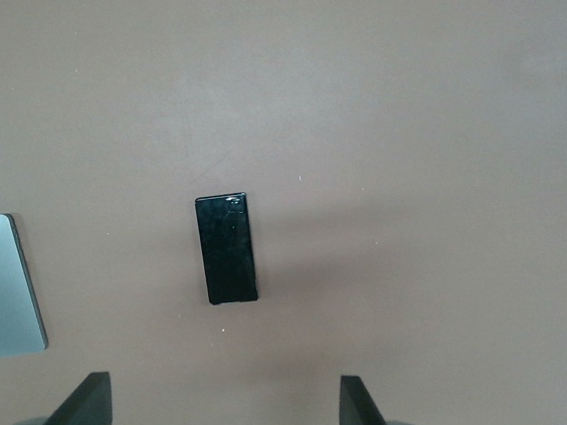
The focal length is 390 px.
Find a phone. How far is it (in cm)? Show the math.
Pixel: (222, 215)
Edge pixels: (219, 195), (233, 301)
Apparent span = √((233 - 219)² + (301 - 195)²) = 107 px
Real span ≈ 15.6 cm
Depth = focal length × real span / apparent span = 390 × 15.6 / 107 = 56.9 cm
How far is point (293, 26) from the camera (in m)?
0.502
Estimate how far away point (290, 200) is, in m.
0.547
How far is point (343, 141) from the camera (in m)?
0.531
